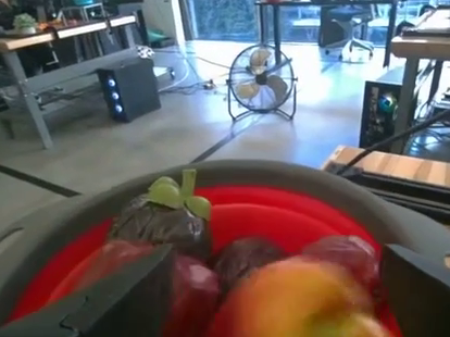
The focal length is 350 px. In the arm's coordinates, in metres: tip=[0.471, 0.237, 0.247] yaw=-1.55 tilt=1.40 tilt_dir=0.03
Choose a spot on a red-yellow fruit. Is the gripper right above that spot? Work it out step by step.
Red-yellow fruit: at (304, 325)
Where the gripper would land: (285, 262)
Gap right in the picture ≈ 0.004 m
Gap up in the picture ≈ -0.021 m
Picture right, in the arm's axes = (cos(yaw), sin(yaw)) = (cos(-1.55), sin(-1.55)) = (0.021, -1.000)
Picture up, in the arm's axes = (-sin(yaw), cos(yaw)) = (1.000, 0.021)
Move = gap right * picture right + gap up * picture up = 0.004 * (0.021, -1.000) + (-0.021) * (1.000, 0.021) = (-0.021, -0.004) m
Target = tip + move = (0.471, 0.237) + (-0.021, -0.004) = (0.450, 0.233) m
Distance to move = sqrt((-0.021)^2 + (-0.004)^2) = 0.021 m
Lined up (within 0.02 m)? 0.021 >= 0.02, so no
